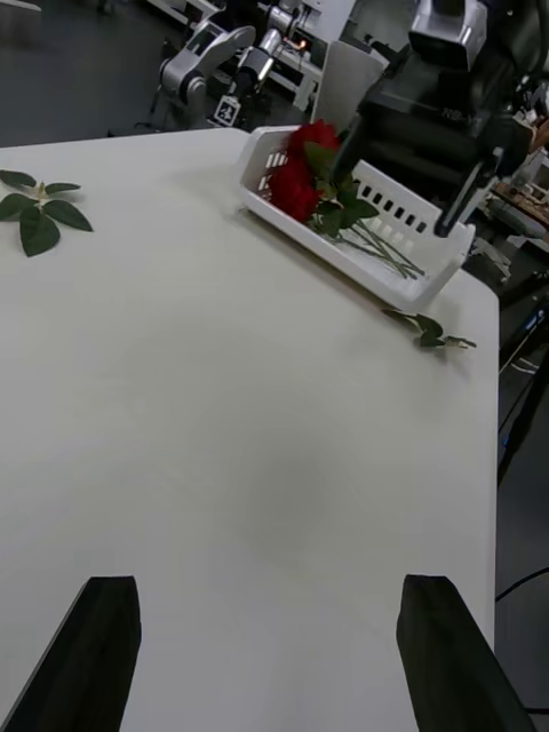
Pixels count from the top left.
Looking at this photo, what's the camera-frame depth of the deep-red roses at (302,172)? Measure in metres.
0.720
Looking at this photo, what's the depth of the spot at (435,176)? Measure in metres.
0.366
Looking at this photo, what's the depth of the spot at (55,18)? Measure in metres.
3.812
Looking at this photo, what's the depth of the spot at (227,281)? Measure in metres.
0.563
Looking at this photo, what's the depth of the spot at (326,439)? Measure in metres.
0.437
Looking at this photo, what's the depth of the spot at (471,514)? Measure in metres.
0.448
